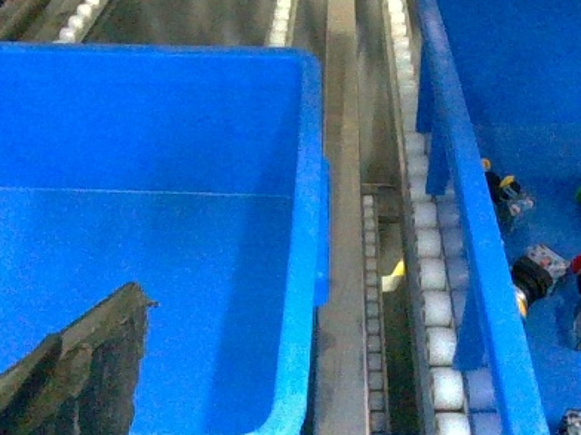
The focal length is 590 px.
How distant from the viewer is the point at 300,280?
0.321 m

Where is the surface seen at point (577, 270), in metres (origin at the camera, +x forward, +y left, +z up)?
(0.507, -0.252, -0.046)

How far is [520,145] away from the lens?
68.0 centimetres

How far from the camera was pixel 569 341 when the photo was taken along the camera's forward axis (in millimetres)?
485

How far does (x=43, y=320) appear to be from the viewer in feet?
1.667

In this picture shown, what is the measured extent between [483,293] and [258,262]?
0.246 meters

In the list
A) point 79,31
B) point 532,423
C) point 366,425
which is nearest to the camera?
point 532,423

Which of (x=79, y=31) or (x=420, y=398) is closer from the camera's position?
(x=420, y=398)

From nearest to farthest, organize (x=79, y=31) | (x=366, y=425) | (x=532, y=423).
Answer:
(x=532, y=423), (x=366, y=425), (x=79, y=31)

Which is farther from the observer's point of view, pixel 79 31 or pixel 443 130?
pixel 79 31

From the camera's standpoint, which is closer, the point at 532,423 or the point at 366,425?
the point at 532,423

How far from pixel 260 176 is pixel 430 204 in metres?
0.165

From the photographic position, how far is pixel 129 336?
0.090 m

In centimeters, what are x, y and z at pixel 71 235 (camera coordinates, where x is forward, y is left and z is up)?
(56.7, 20.3, -1.6)

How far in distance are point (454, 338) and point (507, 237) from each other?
0.514ft

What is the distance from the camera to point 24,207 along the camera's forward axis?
0.594 m

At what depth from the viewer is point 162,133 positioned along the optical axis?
0.546m

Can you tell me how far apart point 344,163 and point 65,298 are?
28.4 centimetres

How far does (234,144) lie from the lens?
0.548 meters

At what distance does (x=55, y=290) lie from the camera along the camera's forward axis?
52.6 centimetres

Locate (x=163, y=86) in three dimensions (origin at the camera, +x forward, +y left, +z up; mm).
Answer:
(510, 108, 113)

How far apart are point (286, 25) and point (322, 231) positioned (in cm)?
53.8

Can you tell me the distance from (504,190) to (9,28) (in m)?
0.699
